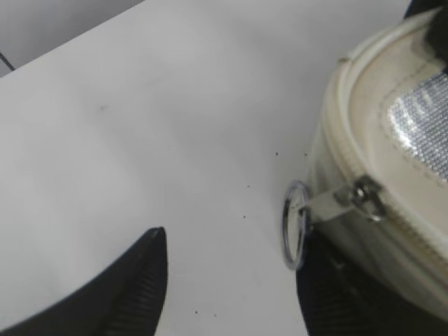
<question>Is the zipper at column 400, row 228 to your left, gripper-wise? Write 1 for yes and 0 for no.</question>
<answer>0</answer>
